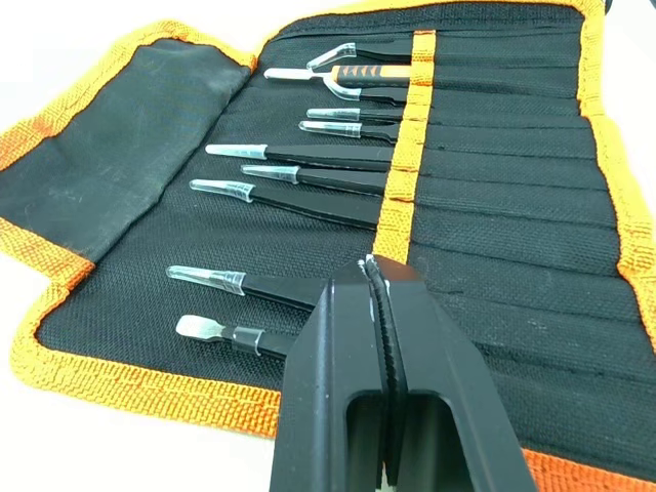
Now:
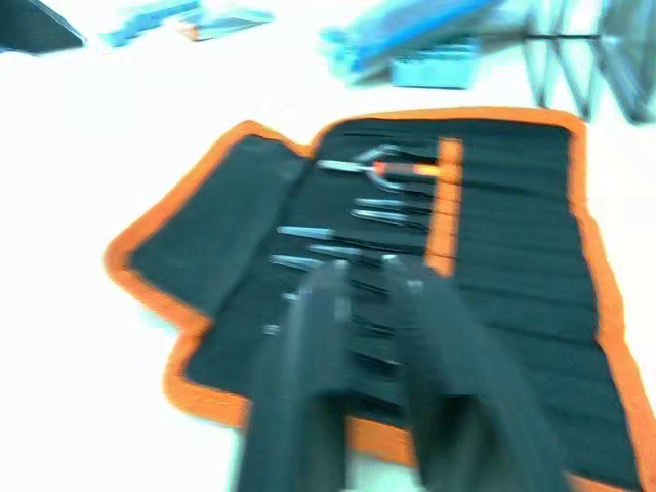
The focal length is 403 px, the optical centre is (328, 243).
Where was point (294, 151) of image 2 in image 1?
[233, 58]
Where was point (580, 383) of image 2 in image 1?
[592, 330]
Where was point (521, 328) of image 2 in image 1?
[509, 258]
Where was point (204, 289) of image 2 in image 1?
[92, 224]
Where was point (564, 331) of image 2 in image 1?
[569, 260]
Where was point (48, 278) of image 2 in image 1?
out of view
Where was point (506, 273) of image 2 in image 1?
[492, 188]
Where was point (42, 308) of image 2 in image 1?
out of view
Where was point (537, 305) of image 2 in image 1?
[532, 228]
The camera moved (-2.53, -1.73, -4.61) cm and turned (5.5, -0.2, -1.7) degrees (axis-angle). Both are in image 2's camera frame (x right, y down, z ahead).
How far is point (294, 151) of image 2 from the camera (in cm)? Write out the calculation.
Match in image 1: (233, 58)
Lens distortion: small
Without the rotation = (233, 58) rotated by (-5.5, 0.2, 1.7) degrees = (243, 101)
Parallax in x = 243 - 294 = -51 px
Pixels from centre = 243 - 328 = -85 px
Depth = (focal length * move right - pixels from centre * move ahead) / parallax = (403 * (-2.53) - (-85) * (-4.61)) / (-51) = (-1019.59 - 391.85) / (-51) = -1411.44 / (-51) = 27.7 cm
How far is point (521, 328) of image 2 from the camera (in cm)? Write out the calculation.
Match in image 1: (509, 258)
Lens distortion: small
Without the rotation = (509, 258) rotated by (-5.5, 0.2, 1.7) degrees = (511, 303)
Parallax in y = 303 - 328 = -25 px
Pixels from centre = 303 - 243 = 60 px
Depth = (focal length * move down - pixels from centre * move ahead) / parallax = (403 * (-1.73) - 60 * (-4.61)) / (-25) = (-697.19 - (-276.6)) / (-25) = -420.59 / (-25) = 16.8 cm
